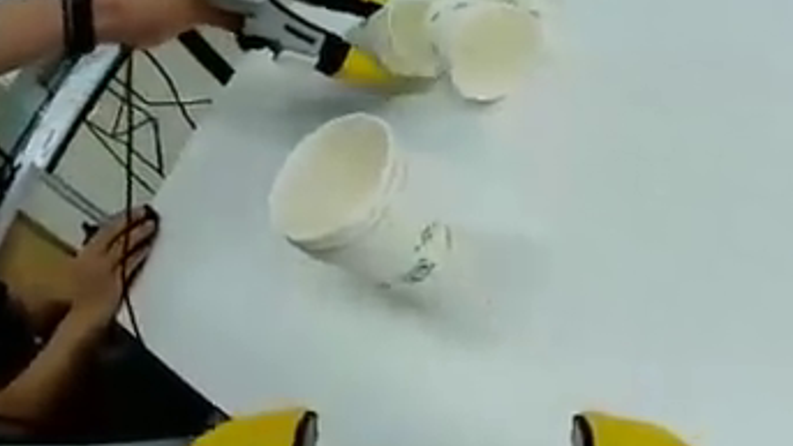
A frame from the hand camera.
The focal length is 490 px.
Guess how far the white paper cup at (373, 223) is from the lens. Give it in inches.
~8.6 in
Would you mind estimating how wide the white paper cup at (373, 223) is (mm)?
~57 mm
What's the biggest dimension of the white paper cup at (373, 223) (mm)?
~95 mm
